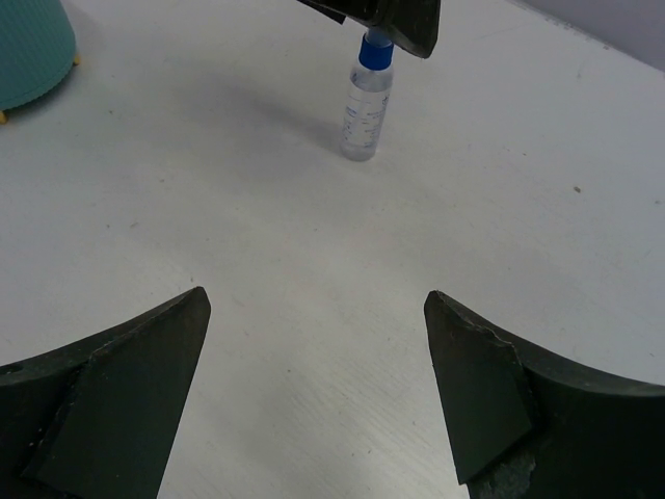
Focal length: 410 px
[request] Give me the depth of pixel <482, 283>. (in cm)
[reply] 31.0 cm
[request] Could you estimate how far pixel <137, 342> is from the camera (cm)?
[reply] 9.7 cm
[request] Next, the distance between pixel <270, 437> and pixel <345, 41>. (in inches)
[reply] 15.4 in
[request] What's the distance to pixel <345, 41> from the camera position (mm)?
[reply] 432 mm
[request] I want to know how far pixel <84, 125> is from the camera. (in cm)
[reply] 35.2 cm
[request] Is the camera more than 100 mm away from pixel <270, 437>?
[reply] yes
